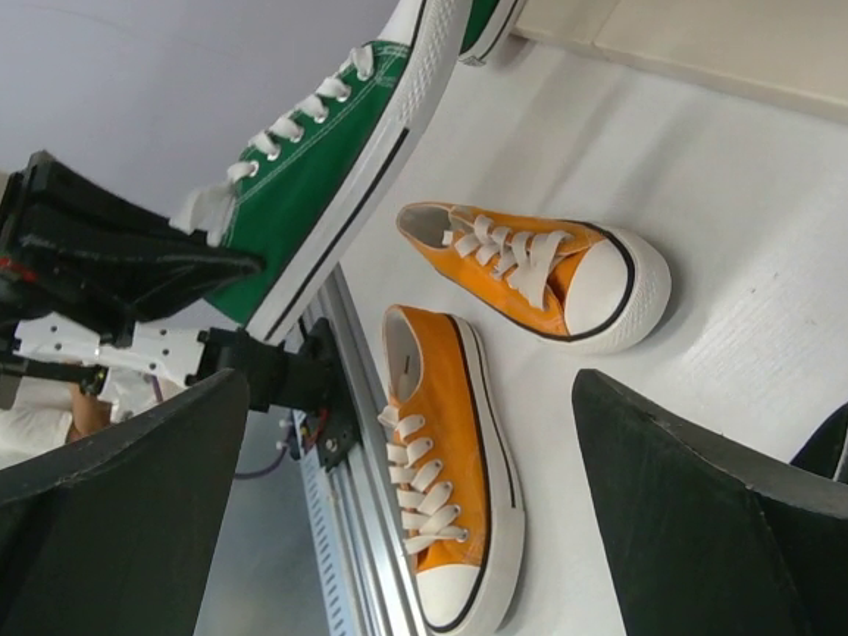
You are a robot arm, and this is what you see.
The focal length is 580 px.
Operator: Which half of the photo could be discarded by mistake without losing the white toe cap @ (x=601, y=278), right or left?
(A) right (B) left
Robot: (B)
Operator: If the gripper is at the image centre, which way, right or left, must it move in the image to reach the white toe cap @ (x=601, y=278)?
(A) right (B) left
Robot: (A)
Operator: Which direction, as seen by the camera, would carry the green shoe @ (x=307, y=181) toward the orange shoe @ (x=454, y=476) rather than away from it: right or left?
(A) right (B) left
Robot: (A)
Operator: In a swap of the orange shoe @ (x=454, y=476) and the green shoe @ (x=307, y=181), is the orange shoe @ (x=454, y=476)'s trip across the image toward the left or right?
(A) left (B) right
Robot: (A)
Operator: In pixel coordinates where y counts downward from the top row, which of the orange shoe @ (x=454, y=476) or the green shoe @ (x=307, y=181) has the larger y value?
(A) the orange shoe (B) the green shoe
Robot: (A)
